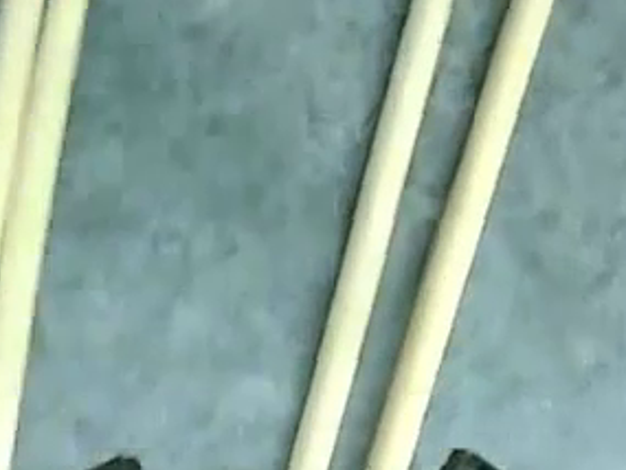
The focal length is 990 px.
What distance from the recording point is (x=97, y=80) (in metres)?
0.154

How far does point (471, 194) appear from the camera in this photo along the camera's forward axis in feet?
0.551

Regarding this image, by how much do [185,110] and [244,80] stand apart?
11mm

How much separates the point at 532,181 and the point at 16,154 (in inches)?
3.39

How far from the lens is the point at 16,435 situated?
0.502 feet

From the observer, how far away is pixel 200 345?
161 mm

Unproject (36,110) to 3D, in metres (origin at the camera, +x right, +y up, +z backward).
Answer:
(-0.042, 0.019, -0.149)

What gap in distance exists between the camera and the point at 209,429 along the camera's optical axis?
163mm

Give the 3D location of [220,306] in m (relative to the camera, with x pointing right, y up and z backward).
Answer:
(-0.015, -0.012, -0.162)

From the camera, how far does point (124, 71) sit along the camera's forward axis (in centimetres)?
15.5

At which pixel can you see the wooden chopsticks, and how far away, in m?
(455, 251), 0.168 m

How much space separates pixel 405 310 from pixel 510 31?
0.160 feet

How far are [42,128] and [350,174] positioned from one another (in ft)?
0.166

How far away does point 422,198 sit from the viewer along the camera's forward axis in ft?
0.555

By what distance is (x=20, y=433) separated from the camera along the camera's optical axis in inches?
6.03
